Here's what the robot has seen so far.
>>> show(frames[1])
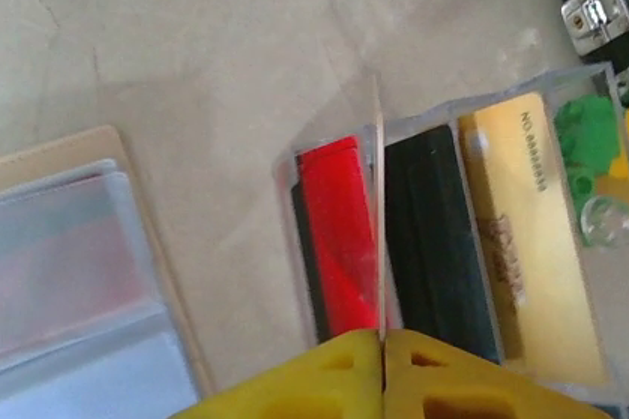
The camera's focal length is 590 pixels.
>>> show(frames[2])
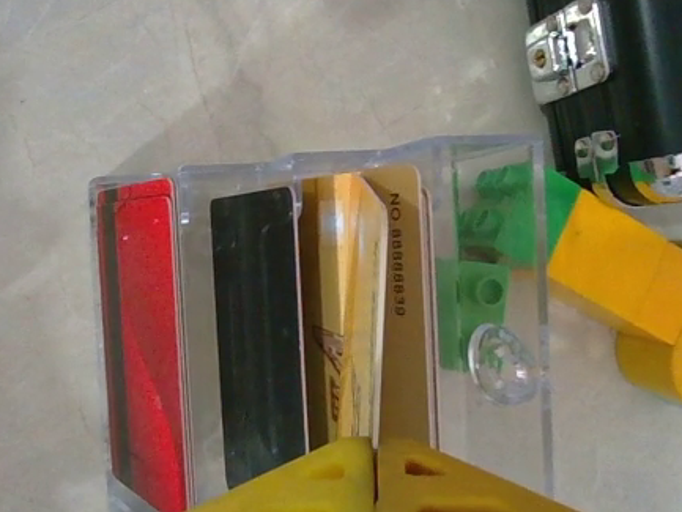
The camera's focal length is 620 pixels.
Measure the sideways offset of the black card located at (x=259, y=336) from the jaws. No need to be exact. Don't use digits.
One inch to the left.
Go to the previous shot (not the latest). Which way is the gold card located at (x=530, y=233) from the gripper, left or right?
Right.
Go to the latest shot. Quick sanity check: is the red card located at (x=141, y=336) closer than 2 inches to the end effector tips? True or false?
False.
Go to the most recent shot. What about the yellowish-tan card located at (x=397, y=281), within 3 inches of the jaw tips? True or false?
True.
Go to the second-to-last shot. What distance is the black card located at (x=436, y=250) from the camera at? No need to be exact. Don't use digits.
Eight inches.
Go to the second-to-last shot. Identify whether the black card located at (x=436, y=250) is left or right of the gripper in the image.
Right.
